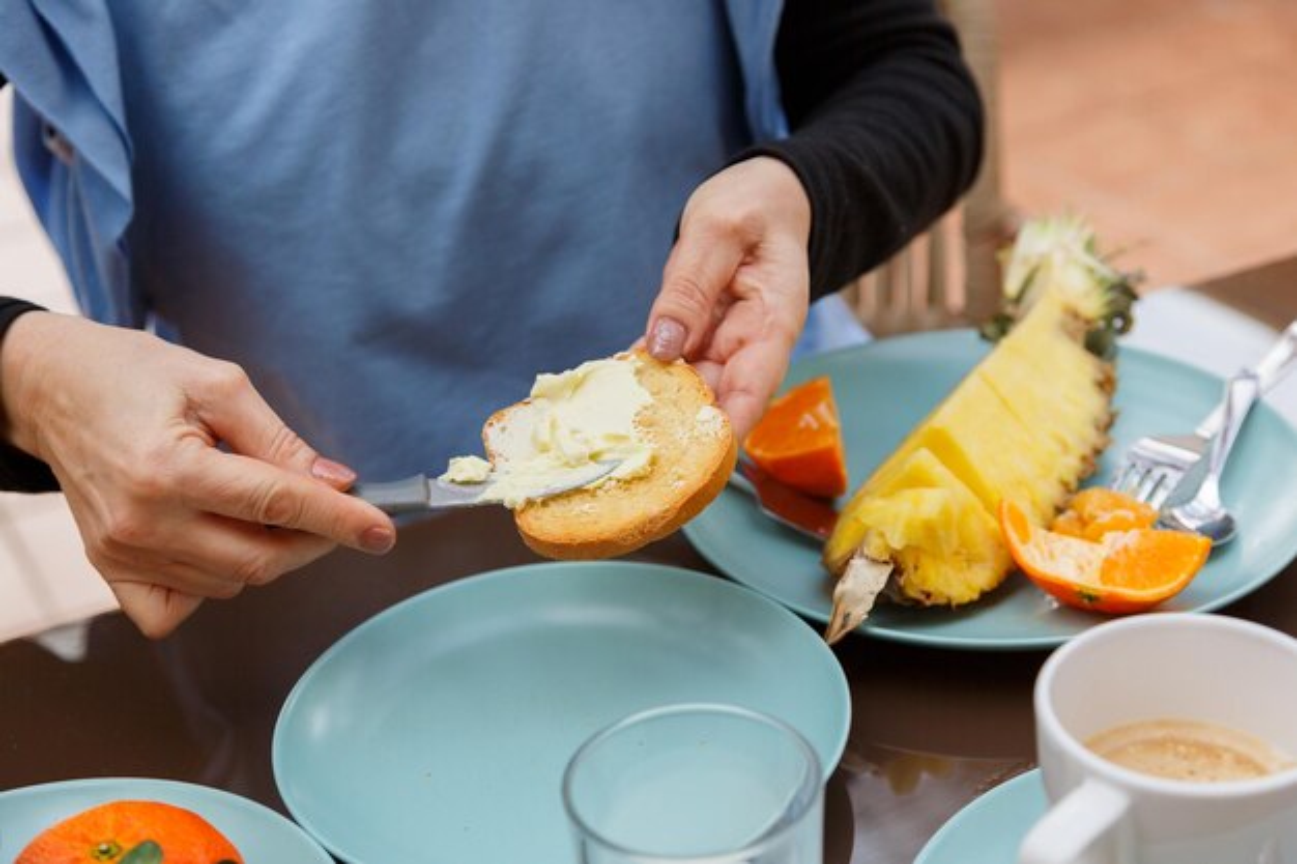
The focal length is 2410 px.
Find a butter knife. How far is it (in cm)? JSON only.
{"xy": [463, 492], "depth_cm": 90.7}
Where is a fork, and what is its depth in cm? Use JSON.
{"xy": [1186, 450], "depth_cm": 100.0}
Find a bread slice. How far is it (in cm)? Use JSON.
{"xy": [647, 494], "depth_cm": 91.5}
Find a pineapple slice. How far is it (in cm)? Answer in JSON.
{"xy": [989, 440], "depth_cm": 99.1}
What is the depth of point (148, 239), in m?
1.130
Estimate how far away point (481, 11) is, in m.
1.105
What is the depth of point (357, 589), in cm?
99.4
